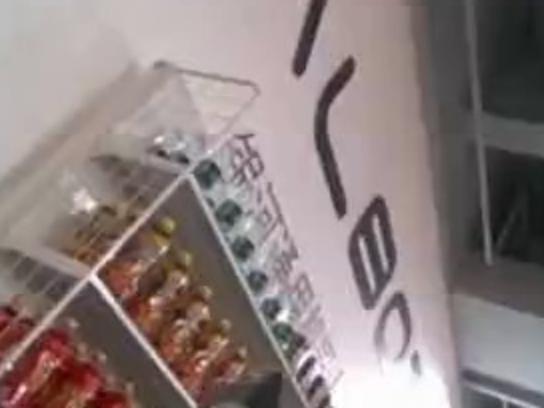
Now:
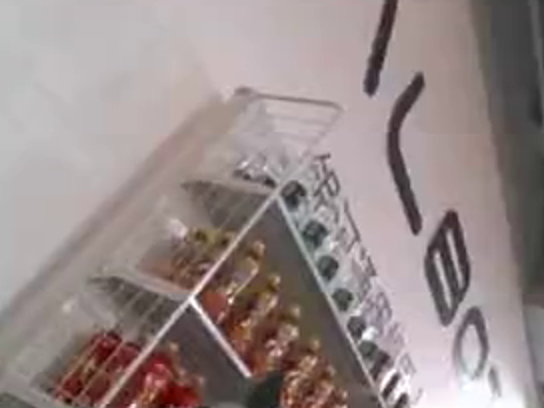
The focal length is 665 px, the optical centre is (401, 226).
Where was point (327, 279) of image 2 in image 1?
[240, 259]
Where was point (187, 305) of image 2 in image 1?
[87, 281]
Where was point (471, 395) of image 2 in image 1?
[391, 379]
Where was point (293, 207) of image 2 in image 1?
[206, 186]
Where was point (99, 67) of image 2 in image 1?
[2, 30]
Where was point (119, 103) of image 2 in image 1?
[23, 69]
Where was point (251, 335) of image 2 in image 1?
[157, 314]
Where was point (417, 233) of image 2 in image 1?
[341, 217]
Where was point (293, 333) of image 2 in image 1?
[202, 313]
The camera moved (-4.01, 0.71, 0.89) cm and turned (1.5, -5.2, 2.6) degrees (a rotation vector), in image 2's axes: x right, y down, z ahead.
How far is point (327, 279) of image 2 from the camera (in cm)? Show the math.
Same point in image 1: (240, 259)
Lens distortion: small
With the camera's turn undone = (240, 259) rotated by (-1.5, 5.2, -2.6) degrees = (304, 282)
Parallax in x = 304 - 327 = -23 px
Pixels from centre = 304 - 401 = -97 px
Depth = (focal length × move right - pixels from centre × move ahead) / parallax = (665 × (-4.01) - (-97) × 0.89) / (-23) = (-2666.65 - (-86.33)) / (-23) = -2580.32 / (-23) = 112.2 cm
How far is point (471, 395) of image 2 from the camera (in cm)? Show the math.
Same point in image 1: (391, 379)
Lens distortion: small
With the camera's turn undone = (391, 379) rotated by (-1.5, 5.2, -2.6) degrees = (459, 397)
Parallax in x = 459 - 471 = -12 px
Pixels from centre = 459 - 401 = 58 px
Depth = (focal length × move right - pixels from centre × move ahead) / parallax = (665 × (-4.01) - 58 × 0.89) / (-12) = (-2666.65 - 51.62) / (-12) = -2718.27 / (-12) = 226.5 cm
